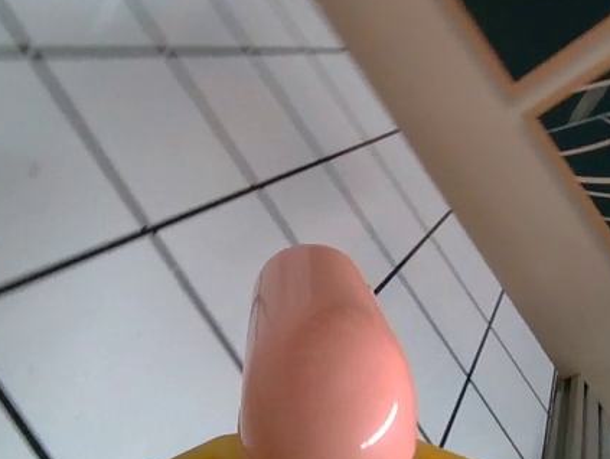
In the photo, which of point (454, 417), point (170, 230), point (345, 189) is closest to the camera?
point (170, 230)

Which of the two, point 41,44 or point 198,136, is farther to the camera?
point 198,136

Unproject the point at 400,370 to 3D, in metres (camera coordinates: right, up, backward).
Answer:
(0.012, -0.017, -0.070)

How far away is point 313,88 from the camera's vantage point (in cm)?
49.5

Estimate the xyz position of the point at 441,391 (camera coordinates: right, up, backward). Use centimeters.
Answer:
(9.6, -11.3, -39.2)

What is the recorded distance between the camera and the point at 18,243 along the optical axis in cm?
21.3

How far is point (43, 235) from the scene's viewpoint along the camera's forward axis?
223 millimetres

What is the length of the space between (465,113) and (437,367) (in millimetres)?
330

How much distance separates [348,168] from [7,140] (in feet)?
0.910

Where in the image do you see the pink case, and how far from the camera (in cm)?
[325, 432], 6.1 cm

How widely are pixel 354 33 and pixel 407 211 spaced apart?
0.257m

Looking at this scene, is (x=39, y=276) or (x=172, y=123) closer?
(x=39, y=276)

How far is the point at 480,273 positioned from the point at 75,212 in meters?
0.431

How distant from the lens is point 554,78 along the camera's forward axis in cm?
59.0

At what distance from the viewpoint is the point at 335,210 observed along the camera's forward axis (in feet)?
1.353

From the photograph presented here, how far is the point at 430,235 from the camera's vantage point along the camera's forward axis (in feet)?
1.717

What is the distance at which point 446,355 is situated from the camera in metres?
0.424

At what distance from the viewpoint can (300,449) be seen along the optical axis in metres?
0.060
